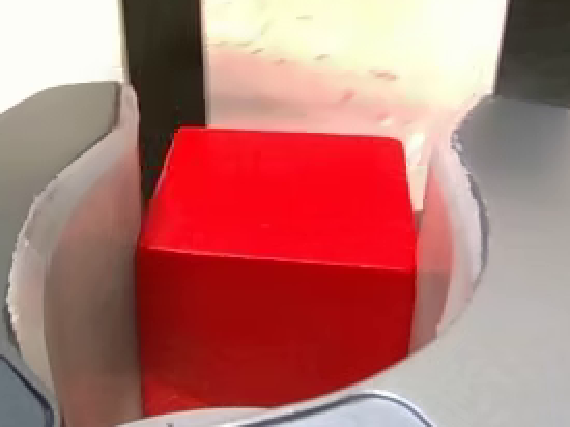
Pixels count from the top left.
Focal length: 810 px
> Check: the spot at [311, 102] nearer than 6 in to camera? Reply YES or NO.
NO.
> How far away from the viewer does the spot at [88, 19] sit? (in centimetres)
Around 17.1 cm.
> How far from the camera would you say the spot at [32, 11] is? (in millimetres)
Around 170 mm.
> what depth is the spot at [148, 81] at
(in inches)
Around 7.1 in.
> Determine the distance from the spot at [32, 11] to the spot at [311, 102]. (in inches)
Around 2.6 in.
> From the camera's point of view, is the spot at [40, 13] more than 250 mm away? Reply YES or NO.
NO.
